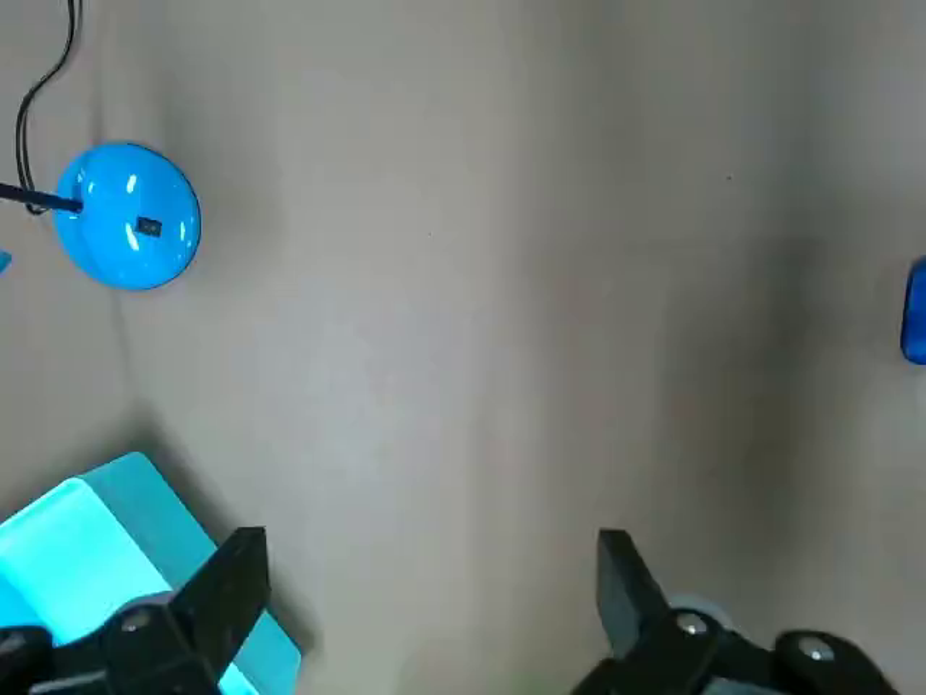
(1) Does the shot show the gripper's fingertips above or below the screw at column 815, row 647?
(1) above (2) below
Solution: 1
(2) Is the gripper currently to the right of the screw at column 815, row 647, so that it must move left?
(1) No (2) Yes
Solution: 1
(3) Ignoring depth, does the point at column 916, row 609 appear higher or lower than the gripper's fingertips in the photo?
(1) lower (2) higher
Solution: 1
